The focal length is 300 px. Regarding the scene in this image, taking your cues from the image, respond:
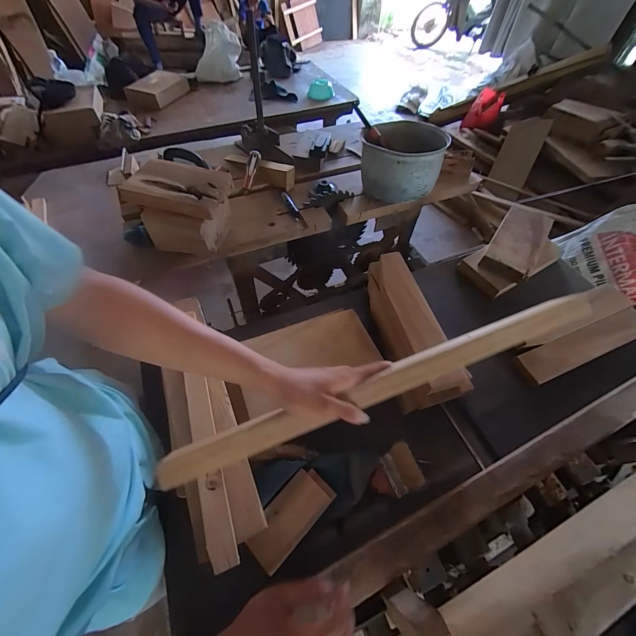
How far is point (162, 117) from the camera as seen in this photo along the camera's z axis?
1.723 meters

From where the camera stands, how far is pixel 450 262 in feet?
2.866

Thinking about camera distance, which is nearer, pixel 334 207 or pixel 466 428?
pixel 466 428

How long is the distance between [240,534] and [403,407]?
0.362m

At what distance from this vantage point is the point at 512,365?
0.679 metres

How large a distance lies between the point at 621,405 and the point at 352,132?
1133mm

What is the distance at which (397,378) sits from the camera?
39.0 centimetres

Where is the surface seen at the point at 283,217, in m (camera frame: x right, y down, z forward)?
(-0.095, -0.276, 0.832)

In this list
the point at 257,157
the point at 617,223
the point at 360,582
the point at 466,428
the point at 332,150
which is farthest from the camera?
the point at 617,223

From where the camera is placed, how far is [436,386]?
541 mm

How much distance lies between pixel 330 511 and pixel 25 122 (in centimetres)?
222.0

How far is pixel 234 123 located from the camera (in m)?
1.680

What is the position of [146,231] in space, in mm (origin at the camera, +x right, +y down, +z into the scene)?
(-404, -204, 713)

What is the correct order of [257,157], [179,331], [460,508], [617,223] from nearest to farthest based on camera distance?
[179,331] → [460,508] → [257,157] → [617,223]

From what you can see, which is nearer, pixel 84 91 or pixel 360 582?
pixel 360 582

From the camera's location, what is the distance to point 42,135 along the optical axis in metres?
1.500

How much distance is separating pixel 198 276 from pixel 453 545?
192.9cm

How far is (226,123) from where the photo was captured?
5.570 feet

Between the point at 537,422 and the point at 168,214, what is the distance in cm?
88.6

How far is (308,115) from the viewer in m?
1.886

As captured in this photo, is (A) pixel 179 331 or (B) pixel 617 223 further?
(B) pixel 617 223

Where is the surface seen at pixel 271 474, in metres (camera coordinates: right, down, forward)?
(-0.076, 0.256, 0.493)

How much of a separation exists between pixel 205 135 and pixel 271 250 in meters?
1.297
